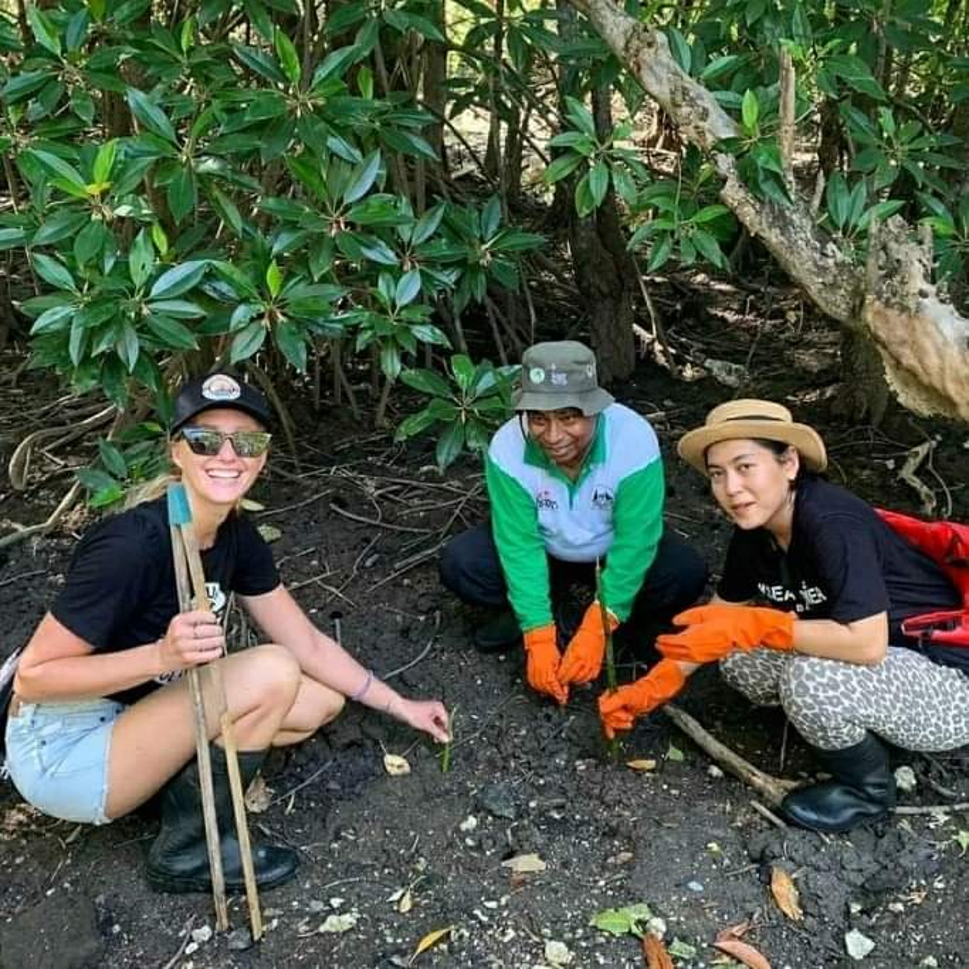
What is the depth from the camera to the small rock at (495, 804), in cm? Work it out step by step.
Edges: (477, 802), (516, 802)
Physical size across the view: about 7.9 cm
Apparent size = 516 - 477 = 39 px
Focal length: about 1190 px
Distance from the camera = focal length * physical size / apparent size = 1190 * 7.9 / 39 = 241.1 cm
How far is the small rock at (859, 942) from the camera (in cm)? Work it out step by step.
Edges: (845, 932), (872, 951)
Physical size across the view: about 5.7 cm
Apparent size = sqrt((872 - 845)^2 + (951 - 932)^2) = 33 px
Distance from the camera = focal length * physical size / apparent size = 1190 * 5.7 / 33 = 205.5 cm
